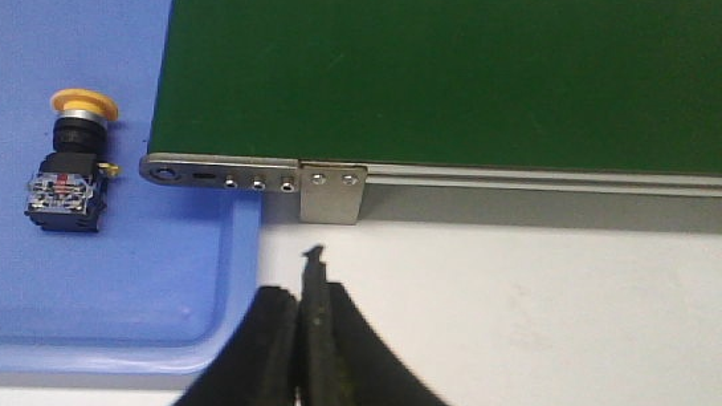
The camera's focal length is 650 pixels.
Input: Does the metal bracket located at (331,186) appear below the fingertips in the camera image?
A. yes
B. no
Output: B.
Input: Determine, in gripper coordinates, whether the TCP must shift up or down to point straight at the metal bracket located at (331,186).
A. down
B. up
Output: A.
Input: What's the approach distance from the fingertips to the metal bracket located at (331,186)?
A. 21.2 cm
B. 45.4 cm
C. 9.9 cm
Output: A.
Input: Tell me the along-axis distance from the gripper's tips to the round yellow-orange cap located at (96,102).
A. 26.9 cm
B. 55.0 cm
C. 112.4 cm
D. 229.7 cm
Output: A.
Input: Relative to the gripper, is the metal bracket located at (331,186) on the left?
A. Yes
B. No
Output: B.
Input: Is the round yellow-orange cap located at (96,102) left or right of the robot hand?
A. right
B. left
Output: B.
